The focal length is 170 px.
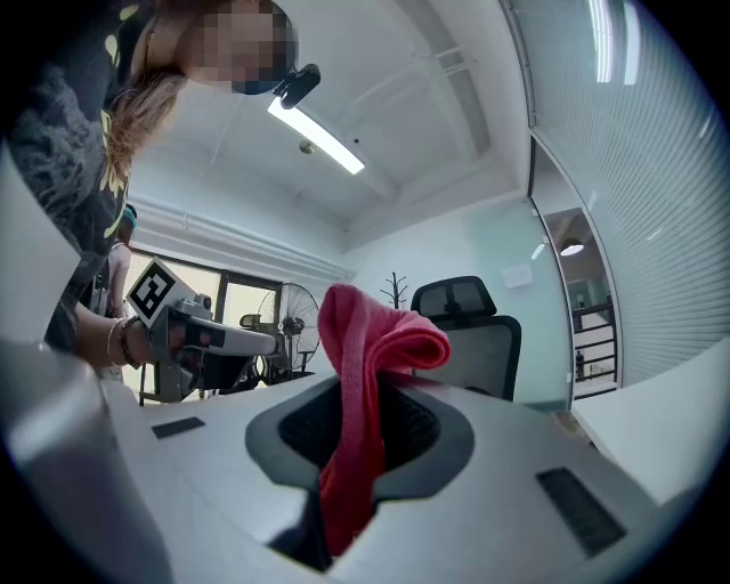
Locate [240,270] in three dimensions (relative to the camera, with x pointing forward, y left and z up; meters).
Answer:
(2.125, 1.794, 0.268)

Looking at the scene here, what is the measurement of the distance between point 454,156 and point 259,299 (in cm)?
383.1

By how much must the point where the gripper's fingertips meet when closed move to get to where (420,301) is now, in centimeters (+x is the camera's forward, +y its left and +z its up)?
(64.5, -25.0, -0.1)

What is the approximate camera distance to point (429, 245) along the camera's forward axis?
2.235 m

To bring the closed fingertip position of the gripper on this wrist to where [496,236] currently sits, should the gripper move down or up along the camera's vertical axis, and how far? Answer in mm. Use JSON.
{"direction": "up", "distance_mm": 666}

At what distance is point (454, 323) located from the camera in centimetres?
73.6

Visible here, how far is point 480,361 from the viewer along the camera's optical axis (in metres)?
0.594

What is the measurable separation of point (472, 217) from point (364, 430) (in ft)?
8.143

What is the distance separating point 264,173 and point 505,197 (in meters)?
3.478

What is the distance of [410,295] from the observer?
7.426 ft

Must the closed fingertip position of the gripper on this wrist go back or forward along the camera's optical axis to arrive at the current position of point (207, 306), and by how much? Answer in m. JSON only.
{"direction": "forward", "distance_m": 0.092}

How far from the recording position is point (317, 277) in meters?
3.080

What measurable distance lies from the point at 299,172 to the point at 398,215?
1755 mm

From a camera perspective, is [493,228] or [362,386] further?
[493,228]

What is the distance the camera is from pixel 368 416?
0.084 m

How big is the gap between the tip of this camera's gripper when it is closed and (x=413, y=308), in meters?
0.686

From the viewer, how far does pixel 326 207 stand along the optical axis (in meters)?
3.092

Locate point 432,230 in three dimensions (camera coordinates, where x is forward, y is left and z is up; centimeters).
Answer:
(224.4, -92.8, 81.9)

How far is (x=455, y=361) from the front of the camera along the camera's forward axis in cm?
65.8

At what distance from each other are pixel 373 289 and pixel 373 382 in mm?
2632

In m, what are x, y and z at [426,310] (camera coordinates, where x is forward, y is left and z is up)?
(0.750, -0.270, -0.096)

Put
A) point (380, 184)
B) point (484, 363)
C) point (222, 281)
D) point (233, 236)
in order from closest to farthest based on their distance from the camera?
point (484, 363)
point (233, 236)
point (222, 281)
point (380, 184)

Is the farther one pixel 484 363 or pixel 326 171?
pixel 326 171

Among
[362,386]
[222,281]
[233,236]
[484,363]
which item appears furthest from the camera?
[222,281]

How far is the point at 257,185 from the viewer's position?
7.147 feet

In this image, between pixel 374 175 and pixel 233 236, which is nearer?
pixel 233 236

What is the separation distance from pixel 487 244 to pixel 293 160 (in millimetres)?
2874
